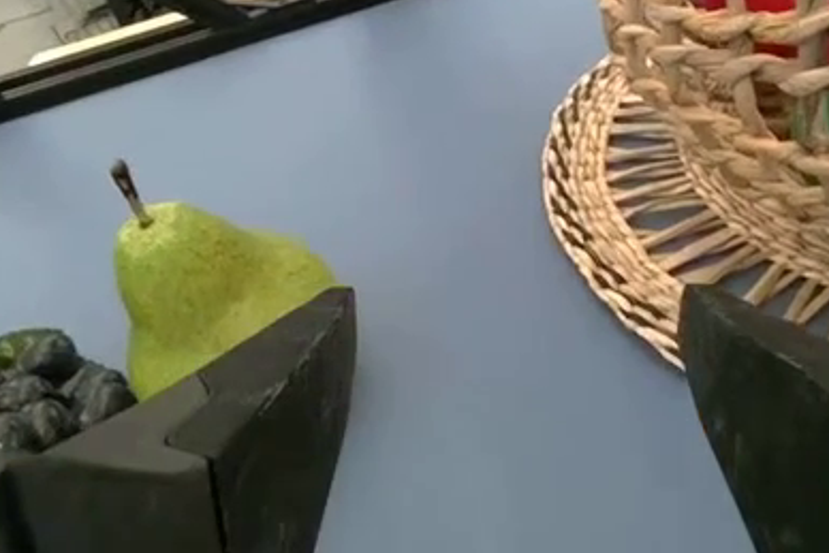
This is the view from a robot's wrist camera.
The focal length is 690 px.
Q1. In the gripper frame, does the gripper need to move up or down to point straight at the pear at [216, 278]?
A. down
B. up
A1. A

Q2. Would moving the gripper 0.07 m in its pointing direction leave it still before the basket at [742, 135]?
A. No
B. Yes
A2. B

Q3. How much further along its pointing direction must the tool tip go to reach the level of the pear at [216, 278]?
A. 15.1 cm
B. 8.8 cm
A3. B

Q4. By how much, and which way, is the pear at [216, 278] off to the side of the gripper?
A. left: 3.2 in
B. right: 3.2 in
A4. A

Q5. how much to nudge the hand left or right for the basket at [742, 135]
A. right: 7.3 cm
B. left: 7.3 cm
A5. A

